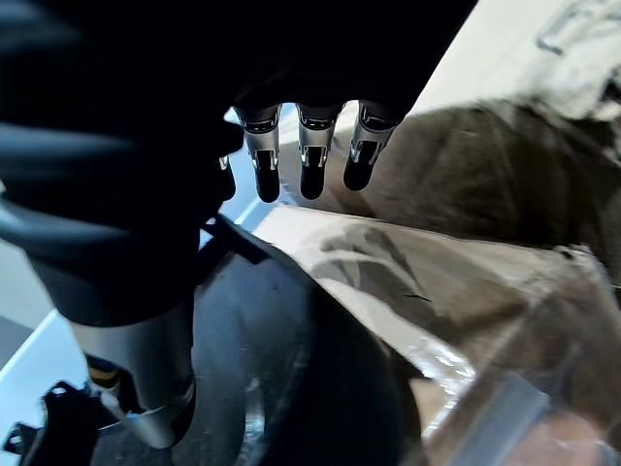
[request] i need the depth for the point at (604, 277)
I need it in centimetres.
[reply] ~14.0 centimetres.
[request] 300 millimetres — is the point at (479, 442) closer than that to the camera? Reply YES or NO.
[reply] YES.
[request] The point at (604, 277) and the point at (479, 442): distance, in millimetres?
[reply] ~96 millimetres.
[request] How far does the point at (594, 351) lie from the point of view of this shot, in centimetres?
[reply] ~13.2 centimetres.
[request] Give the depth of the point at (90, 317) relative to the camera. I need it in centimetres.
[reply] ~6.4 centimetres.
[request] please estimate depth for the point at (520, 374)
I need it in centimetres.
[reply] ~12.9 centimetres.
